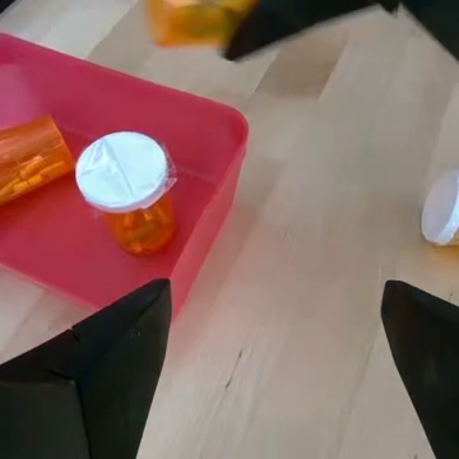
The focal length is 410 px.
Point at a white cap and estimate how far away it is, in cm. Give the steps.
Position in the image: (123, 166)
Opposite edges: (76, 182), (167, 162)
Apparent span = √((167 - 76)² + (182 - 162)²) = 93 px
Actual span ≈ 4.5 cm
Depth = focal length × actual span / apparent span = 410 × 4.5 / 93 = 19.8 cm
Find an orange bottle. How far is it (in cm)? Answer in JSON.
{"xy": [12, 161], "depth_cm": 24.5}
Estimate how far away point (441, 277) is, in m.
0.255
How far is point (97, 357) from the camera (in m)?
0.068
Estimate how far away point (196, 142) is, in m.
0.255
